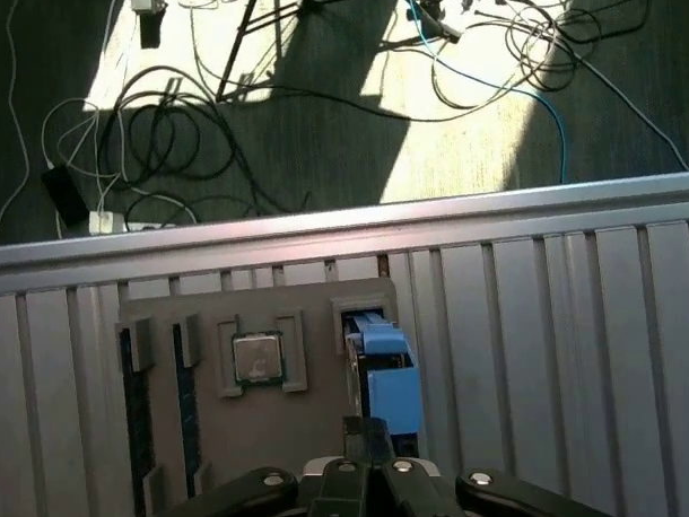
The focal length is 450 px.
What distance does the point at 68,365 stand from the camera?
0.334 m

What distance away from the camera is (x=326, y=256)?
13.38 inches

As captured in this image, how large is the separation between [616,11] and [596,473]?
4.248ft

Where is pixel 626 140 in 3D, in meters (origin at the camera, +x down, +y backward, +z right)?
(-0.314, -1.191, 0.751)

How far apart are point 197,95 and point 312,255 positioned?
102.2 cm

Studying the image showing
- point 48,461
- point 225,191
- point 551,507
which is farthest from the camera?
point 225,191

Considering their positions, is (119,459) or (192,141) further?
(192,141)

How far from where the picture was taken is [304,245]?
0.340 meters

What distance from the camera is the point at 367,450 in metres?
0.124

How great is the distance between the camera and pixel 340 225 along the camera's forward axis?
0.340 m

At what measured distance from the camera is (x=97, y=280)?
0.337 m

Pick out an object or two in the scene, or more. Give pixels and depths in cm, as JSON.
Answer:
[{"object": "chip", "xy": [258, 358], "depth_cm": 31.6}, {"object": "grey tray", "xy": [260, 432], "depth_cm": 32.7}, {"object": "disk", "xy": [386, 367], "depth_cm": 18.7}]

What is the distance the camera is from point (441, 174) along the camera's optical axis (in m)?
1.187

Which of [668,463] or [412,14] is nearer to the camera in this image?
[668,463]

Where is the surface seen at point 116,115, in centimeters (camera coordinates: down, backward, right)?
(-38.4, -119.0, -61.2)

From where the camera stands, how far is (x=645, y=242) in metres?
0.344

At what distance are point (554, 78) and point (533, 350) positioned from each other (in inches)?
43.09

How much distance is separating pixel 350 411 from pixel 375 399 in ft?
0.522
